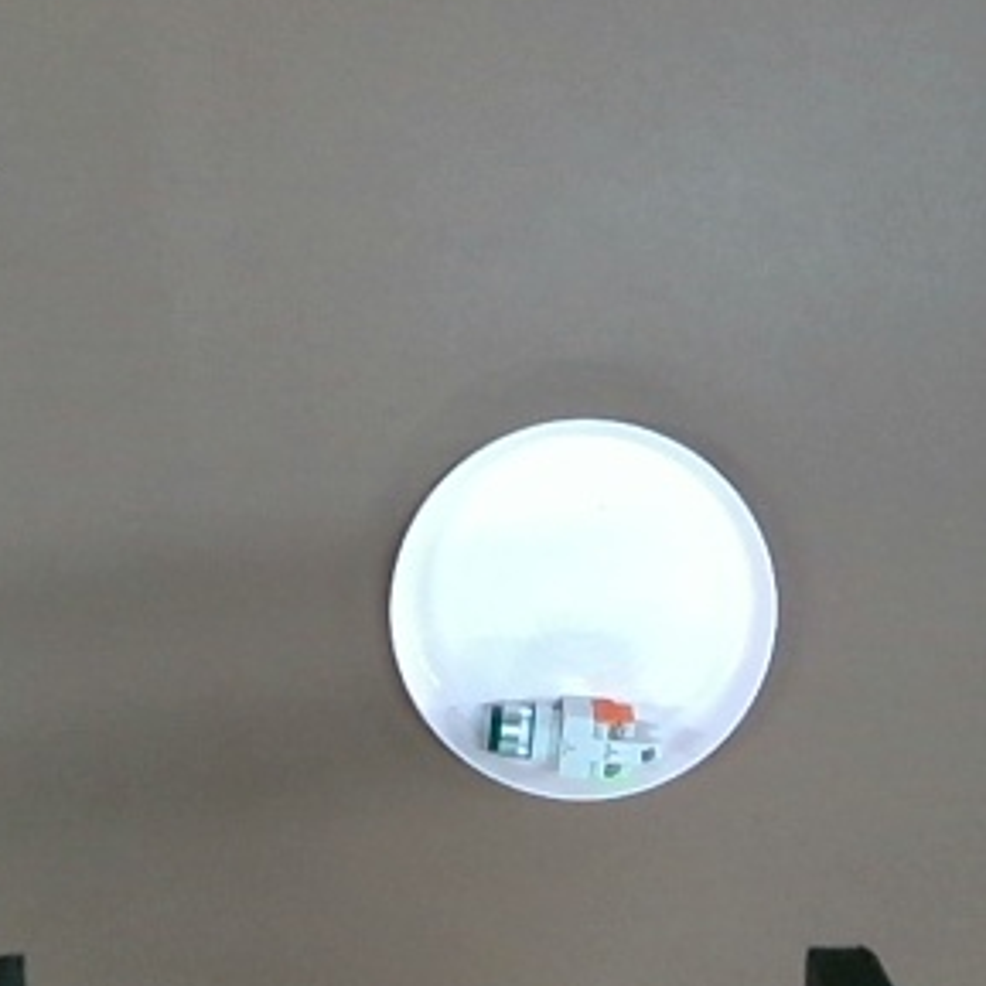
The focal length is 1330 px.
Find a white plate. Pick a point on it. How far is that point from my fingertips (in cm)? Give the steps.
Where the fingertips would meet: at (419, 977), depth ≈ 16.4 cm
White plate: at (585, 568), depth ≈ 64.3 cm
Forward = object depth - fingertip depth = 64.3 - 16.4 = 47.9 cm
Right of the fingertips ≈ 4.9 cm
Down from the fingertips ≈ -2.5 cm
Total distance = √(forward² + right² + down²) = √(47.9² + 4.9² + (-2.5)²) = 48.2 cm
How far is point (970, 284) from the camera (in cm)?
62.9
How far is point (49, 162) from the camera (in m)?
0.626
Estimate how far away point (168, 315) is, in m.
0.634
